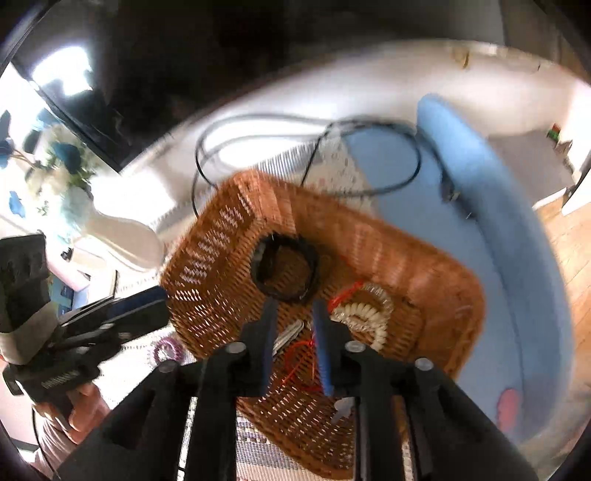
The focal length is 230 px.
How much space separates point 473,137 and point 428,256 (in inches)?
5.80

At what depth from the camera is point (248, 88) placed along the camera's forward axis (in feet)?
0.51

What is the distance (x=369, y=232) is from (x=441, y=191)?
140 millimetres

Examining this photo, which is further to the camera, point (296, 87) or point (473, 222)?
point (296, 87)

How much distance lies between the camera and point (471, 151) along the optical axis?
0.17m

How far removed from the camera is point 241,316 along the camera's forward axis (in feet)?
0.78

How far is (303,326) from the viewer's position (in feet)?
0.67

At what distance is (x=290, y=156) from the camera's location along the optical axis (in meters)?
0.34

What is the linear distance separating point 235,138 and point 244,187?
0.11 meters

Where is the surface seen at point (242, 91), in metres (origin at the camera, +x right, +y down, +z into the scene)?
(-0.045, -0.130, 0.158)

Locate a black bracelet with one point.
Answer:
(286,272)

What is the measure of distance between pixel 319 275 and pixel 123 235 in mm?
298

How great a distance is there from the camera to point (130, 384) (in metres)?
0.27

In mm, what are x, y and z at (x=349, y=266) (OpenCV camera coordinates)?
(54, 21, 217)

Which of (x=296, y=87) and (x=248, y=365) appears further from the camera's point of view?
(x=296, y=87)

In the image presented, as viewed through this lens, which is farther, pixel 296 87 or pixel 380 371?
pixel 296 87

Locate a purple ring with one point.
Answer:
[168,350]

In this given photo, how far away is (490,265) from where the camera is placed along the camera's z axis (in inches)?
6.95

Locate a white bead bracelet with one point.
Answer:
(364, 315)

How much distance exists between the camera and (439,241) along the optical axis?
0.689ft
